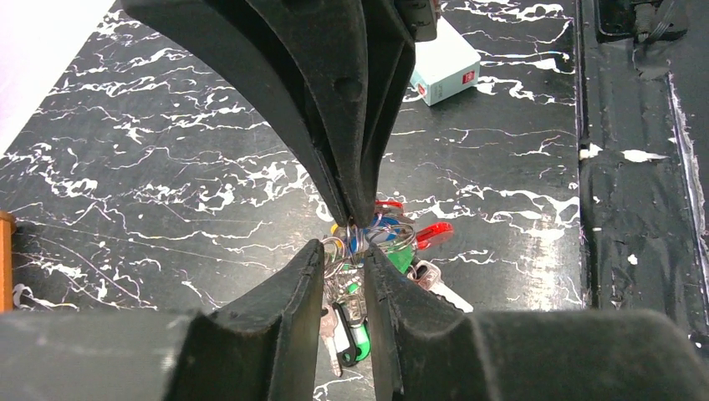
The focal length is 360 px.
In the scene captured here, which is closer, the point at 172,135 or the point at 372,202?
the point at 372,202

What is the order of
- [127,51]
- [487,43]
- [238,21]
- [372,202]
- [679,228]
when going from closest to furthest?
[238,21] → [372,202] → [679,228] → [487,43] → [127,51]

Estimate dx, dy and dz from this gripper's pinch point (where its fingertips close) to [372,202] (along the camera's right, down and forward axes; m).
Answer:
(0.013, -0.018, 0.010)

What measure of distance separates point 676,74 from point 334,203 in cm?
35.0

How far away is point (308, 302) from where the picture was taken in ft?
0.334

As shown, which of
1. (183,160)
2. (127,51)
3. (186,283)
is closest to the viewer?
(186,283)

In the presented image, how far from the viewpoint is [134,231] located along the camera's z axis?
37.6cm

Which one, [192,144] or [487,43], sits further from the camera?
[192,144]

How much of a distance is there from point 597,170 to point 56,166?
59.9 centimetres

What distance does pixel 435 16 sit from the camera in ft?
0.416

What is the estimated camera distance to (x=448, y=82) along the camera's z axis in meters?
0.338

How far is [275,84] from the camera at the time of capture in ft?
0.331

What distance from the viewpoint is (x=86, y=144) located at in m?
0.461

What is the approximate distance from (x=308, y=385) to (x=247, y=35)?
95 mm

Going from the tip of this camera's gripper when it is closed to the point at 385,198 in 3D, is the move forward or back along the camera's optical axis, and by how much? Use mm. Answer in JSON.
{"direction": "forward", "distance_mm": 174}

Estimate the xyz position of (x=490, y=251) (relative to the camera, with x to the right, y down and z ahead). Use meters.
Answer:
(0.111, 0.037, 0.281)

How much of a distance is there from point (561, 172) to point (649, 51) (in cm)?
15.6

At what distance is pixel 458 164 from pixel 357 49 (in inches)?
10.00

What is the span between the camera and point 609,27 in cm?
34.6

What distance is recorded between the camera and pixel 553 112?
322mm

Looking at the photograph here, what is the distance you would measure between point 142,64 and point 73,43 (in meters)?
0.178

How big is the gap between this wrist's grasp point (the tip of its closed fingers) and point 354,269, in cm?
2.5

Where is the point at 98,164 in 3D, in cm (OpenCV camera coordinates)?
(-30.6, -4.8, 43.8)

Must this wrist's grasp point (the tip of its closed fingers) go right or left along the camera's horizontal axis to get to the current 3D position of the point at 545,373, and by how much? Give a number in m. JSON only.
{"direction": "right", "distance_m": 0.019}

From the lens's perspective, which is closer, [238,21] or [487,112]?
[238,21]

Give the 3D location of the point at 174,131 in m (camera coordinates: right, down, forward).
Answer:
(-0.208, -0.087, 0.431)

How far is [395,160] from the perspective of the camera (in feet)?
1.113
